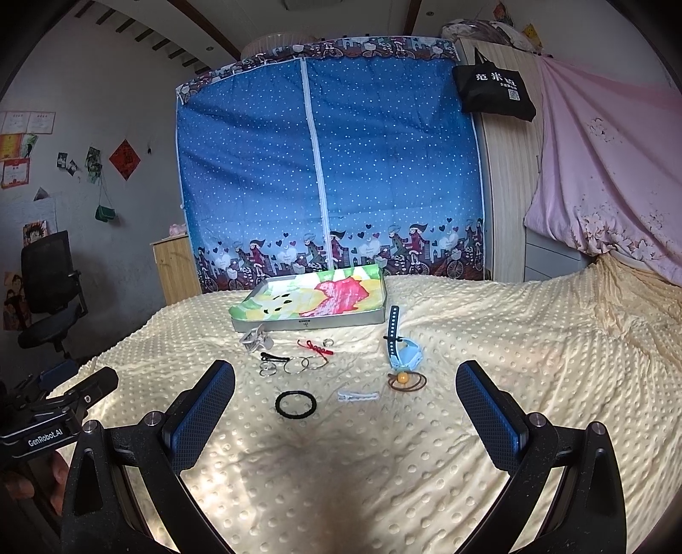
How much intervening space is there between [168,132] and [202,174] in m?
2.087

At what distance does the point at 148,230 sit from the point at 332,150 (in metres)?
2.208

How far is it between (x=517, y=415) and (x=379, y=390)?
314 millimetres

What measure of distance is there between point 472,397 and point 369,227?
1097 mm

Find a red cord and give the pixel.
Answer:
(314, 347)

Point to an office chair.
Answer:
(47, 294)

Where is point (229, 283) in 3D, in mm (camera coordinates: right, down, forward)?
(-597, -23, 1295)

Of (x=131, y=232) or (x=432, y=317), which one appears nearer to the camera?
(x=432, y=317)

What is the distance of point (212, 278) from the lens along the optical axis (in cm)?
131.7

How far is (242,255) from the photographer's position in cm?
123.8

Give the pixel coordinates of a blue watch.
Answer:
(401, 345)

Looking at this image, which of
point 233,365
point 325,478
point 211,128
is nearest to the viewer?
point 325,478

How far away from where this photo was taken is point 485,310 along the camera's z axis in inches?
20.32

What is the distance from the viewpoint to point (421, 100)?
37.63 inches

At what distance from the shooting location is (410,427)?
11.07 inches

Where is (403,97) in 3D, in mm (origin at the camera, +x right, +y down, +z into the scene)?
(284, -882, 960)

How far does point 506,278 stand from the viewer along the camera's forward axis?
1238mm

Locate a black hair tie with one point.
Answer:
[295, 404]

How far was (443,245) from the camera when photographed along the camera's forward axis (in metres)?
1.125

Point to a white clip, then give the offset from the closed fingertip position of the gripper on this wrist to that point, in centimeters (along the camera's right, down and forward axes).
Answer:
(358, 395), offset (2.1, 11.5, 21.7)

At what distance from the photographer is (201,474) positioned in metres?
0.219

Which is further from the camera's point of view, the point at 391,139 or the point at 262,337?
the point at 391,139

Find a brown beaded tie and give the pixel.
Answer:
[405,380]
